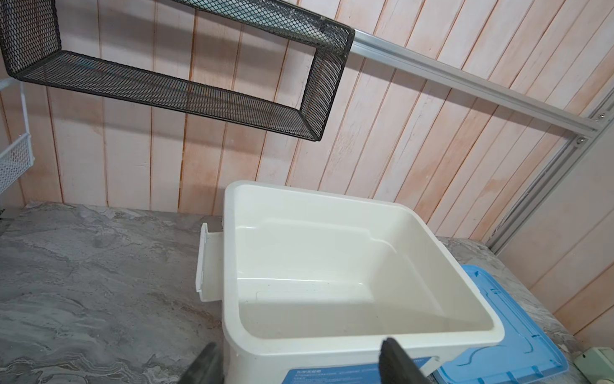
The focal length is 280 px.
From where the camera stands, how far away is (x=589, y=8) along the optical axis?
0.560 meters

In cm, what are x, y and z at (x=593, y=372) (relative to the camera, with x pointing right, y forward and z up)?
(55.3, 55.3, -32.3)

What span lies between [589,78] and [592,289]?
1.515ft

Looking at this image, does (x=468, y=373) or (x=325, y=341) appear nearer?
(x=325, y=341)

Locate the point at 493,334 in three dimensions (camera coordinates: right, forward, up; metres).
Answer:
(0.211, 0.322, -0.151)

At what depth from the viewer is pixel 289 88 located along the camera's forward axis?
49.6 cm

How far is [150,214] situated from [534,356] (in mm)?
789

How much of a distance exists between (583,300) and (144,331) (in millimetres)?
958

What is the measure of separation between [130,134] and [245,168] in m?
0.199

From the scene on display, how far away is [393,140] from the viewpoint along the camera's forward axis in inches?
24.16

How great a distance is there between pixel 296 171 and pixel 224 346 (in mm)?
349

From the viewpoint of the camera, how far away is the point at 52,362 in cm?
30.9

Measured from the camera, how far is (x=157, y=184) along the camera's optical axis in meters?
0.516

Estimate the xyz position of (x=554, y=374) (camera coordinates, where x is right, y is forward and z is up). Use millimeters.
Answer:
(464, 535, -318)

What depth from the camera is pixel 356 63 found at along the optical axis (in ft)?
1.663

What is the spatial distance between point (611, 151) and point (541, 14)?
385 millimetres

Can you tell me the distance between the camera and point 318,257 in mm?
498

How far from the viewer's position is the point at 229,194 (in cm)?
36.4

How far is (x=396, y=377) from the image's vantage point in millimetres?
77

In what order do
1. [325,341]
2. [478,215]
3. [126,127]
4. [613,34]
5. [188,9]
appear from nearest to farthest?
[325,341], [188,9], [126,127], [613,34], [478,215]

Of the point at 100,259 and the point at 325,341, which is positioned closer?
the point at 325,341

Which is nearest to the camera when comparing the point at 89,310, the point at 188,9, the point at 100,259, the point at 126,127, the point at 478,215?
the point at 89,310

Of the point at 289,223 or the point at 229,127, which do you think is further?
the point at 229,127
